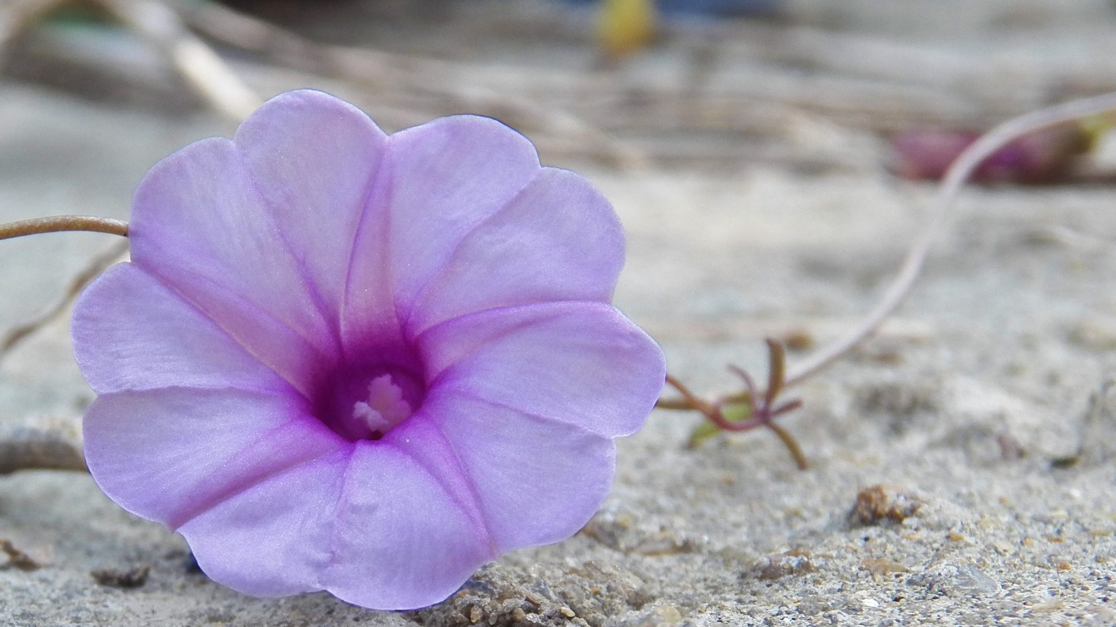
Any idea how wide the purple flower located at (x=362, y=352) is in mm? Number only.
31
